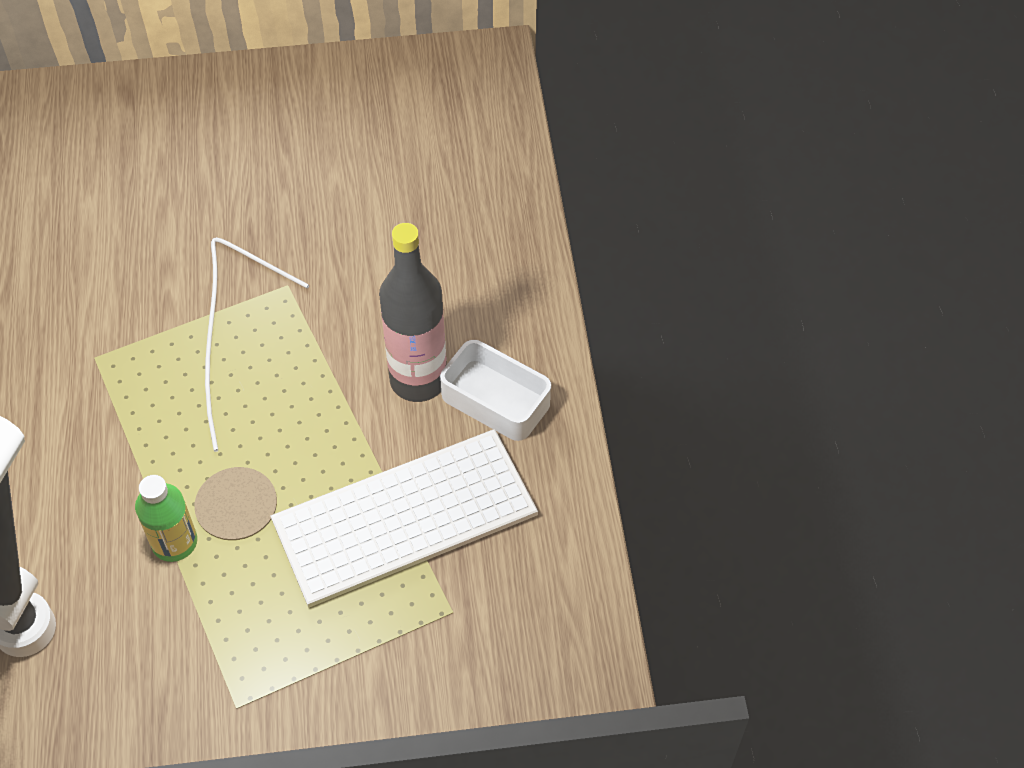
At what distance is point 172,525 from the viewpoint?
5.796ft

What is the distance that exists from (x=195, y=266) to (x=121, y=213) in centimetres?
14.8

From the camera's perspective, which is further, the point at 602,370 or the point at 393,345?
the point at 602,370

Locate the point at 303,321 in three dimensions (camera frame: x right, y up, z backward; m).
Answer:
(-0.279, 0.084, -2.029)

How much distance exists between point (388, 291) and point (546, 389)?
0.831 feet

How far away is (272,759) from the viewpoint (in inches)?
49.19

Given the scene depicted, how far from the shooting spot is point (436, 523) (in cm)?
184.7

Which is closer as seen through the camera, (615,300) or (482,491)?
(482,491)

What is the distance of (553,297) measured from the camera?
6.740 ft

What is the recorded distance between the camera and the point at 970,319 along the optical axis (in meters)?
3.17

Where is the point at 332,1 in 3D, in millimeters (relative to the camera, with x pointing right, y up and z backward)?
(-267, 569, -2251)

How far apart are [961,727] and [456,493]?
4.203 ft

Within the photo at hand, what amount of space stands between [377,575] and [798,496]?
52.59 inches

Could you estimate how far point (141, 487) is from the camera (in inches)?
68.30

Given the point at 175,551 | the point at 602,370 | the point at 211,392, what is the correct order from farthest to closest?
the point at 602,370 > the point at 211,392 > the point at 175,551

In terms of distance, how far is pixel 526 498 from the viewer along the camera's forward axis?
1867 mm

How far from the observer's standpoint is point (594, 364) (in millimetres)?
3105

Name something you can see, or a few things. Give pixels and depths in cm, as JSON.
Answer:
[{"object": "coaster", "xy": [235, 503], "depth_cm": 187.4}, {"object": "keyboard", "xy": [402, 517], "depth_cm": 184.9}]
